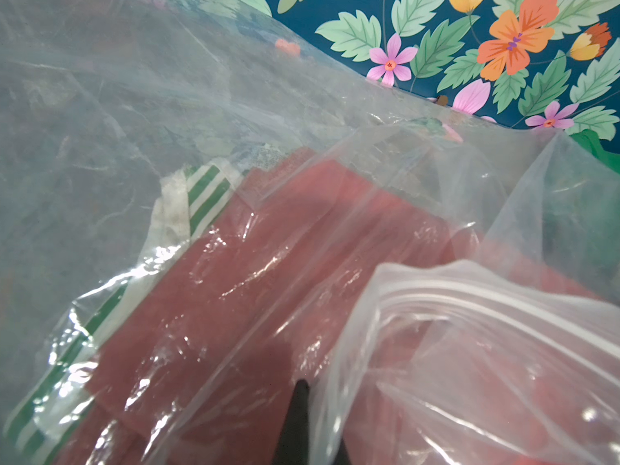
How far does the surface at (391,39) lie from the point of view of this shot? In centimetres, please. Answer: 31.8
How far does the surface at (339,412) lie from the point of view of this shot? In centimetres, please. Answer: 12.1
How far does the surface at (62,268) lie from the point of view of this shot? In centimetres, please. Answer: 17.2
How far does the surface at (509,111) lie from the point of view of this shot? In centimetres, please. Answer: 36.1
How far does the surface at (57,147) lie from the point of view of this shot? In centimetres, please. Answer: 20.6
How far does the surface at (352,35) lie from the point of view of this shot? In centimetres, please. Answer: 32.3
